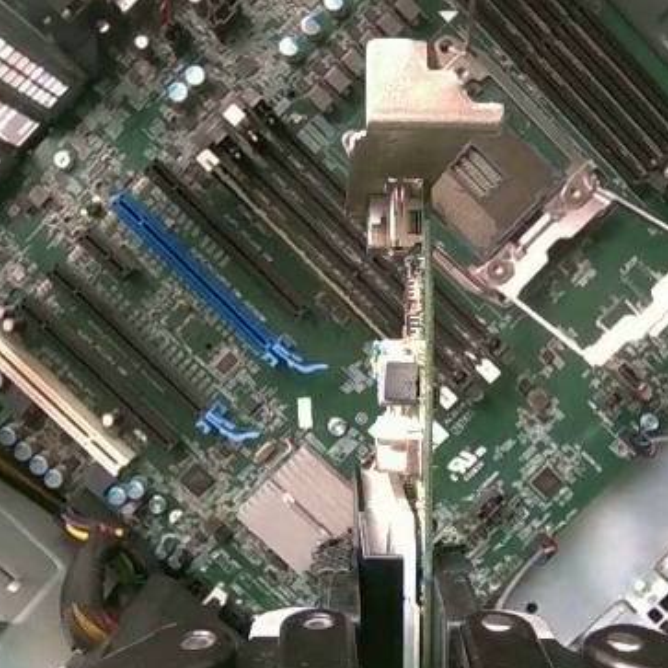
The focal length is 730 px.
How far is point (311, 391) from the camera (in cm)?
32.3
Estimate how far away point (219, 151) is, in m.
0.302
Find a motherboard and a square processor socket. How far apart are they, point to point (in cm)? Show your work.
Motherboard: pixel (162, 317), depth ≈ 31.8 cm
Square processor socket: pixel (494, 184), depth ≈ 31.3 cm
Gap in the image plane ≈ 15.5 cm
Depth gap = 31.8 − 31.3 = 0.5 cm
Total distance = √(gap in the image plane² + depth gap²) = √(15.5² + 0.5²) = 15.5 cm
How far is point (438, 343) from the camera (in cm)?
32.0
